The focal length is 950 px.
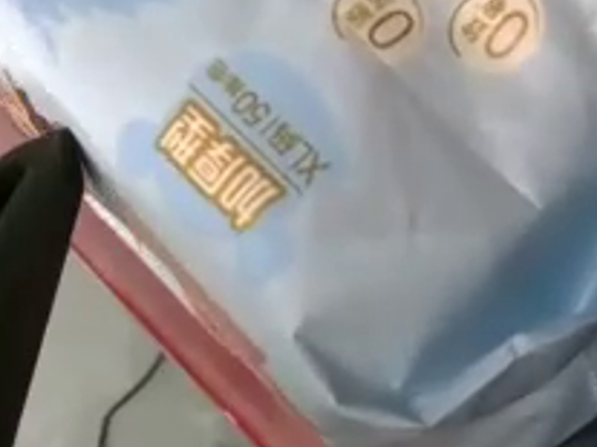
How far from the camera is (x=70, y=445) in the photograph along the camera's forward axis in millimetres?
1246

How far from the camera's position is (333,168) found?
10.2cm

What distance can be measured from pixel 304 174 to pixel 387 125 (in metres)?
0.01

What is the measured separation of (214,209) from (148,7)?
0.03 metres

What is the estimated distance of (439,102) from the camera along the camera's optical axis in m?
0.10

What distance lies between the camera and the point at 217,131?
10.8 cm

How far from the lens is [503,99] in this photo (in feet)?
0.32

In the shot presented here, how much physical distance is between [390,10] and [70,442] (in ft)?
4.00

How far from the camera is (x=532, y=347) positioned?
99 mm

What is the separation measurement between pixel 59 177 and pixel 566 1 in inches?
2.52

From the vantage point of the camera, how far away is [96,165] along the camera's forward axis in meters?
0.12

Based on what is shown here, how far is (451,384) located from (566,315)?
14mm

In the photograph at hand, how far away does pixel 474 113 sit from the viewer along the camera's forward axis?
99 millimetres

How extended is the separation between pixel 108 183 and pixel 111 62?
1.5 cm

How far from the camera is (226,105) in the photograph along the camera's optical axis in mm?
109

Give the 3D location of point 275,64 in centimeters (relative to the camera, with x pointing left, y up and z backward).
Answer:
(0.2, 1.8, -10.8)

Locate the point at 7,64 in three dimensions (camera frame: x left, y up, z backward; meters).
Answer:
(0.038, 0.021, -0.128)

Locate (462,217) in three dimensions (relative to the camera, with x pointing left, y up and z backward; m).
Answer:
(-0.017, 0.001, -0.096)
